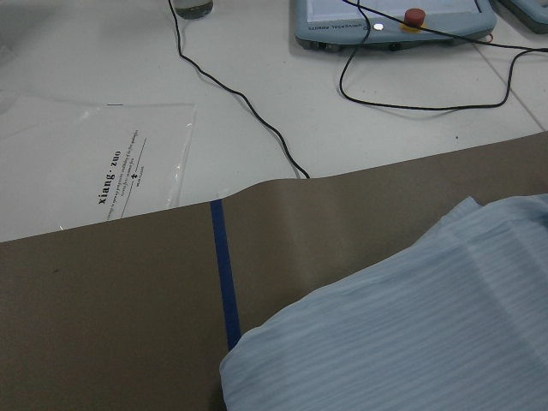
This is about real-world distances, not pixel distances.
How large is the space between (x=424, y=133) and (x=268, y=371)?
387 mm

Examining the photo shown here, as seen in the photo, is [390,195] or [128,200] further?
[128,200]

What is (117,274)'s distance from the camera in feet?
1.023

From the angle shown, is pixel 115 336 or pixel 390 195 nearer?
pixel 115 336

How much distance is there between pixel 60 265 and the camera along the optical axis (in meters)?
0.320

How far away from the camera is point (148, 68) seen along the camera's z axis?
634mm

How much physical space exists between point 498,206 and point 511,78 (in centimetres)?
35.2

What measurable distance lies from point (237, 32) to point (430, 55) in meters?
0.312

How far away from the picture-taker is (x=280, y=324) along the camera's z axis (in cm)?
25.4

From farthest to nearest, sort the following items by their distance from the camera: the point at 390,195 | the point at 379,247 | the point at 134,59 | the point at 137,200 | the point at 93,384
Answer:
the point at 134,59 > the point at 137,200 > the point at 390,195 > the point at 379,247 > the point at 93,384

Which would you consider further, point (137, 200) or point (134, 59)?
point (134, 59)

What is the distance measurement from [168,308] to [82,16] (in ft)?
2.245

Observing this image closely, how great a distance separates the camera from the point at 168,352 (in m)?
0.275

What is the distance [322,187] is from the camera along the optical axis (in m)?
0.342

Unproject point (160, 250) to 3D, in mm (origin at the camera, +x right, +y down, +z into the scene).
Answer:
(-92, 34, 321)

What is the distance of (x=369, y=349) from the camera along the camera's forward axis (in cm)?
26.6

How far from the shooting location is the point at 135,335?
283 mm

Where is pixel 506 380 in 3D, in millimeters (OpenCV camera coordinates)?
(145, 108, 248)

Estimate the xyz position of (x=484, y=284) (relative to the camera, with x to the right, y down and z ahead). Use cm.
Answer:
(15.0, 5.5, 28.4)

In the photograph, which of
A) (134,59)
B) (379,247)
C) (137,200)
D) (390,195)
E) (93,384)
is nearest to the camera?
(93,384)

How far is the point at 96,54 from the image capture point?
26.32 inches

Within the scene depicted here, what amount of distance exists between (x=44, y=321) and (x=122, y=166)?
0.259 meters

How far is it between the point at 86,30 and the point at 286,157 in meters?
0.483
